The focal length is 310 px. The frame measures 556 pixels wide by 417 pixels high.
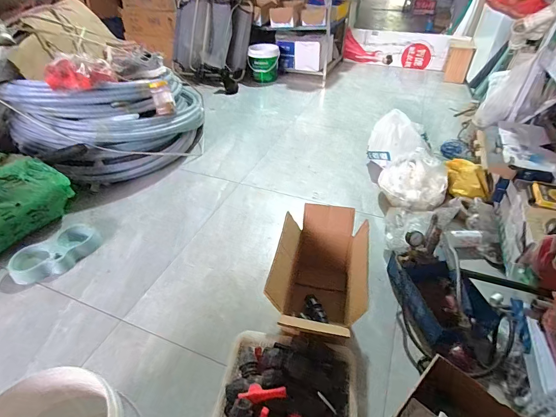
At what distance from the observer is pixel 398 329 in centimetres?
98.3

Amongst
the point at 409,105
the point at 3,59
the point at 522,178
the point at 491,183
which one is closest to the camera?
the point at 522,178

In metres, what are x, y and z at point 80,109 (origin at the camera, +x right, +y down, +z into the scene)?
(-0.921, -0.461, 1.458)

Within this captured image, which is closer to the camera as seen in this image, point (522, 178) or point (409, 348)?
point (409, 348)

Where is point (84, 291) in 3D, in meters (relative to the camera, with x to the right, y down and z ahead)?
(-0.669, 0.287, 1.078)

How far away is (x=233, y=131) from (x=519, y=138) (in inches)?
61.08

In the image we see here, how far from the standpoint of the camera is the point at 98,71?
1.445 metres

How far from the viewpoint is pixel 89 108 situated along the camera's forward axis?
1.475 meters

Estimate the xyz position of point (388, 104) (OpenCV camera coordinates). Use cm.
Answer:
(84.5, -79.5, 238.6)

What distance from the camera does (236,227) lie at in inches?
52.31

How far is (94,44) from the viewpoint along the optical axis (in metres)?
1.735

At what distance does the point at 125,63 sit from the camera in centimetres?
175.2

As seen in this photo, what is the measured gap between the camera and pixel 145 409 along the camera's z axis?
79.1cm

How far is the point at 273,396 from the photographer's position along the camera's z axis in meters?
0.677

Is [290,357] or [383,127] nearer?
[290,357]

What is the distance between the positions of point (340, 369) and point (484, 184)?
1033 millimetres

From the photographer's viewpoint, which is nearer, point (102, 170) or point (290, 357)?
point (290, 357)

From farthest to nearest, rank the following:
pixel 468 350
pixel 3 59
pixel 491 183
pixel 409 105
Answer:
1. pixel 409 105
2. pixel 3 59
3. pixel 491 183
4. pixel 468 350

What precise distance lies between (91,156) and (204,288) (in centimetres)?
89.9

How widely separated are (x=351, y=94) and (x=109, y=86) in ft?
6.082

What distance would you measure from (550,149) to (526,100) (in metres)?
0.234

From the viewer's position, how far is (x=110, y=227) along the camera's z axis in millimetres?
1314

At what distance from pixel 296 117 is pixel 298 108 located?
0.677ft
